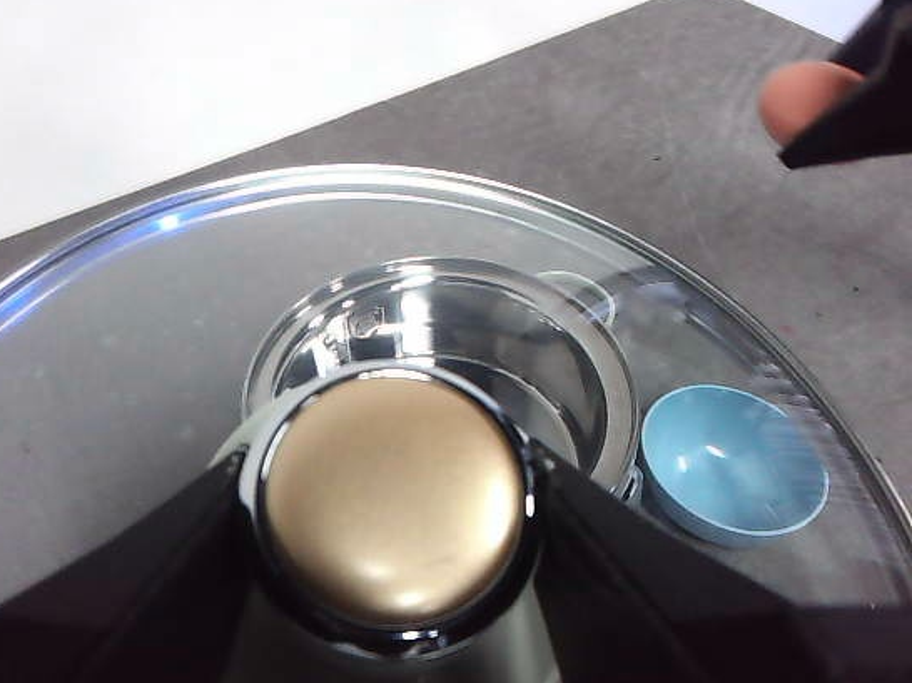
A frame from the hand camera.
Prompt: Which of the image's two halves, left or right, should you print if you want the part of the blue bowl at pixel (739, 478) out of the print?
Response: left

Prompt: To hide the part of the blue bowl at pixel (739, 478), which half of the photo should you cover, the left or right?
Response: right

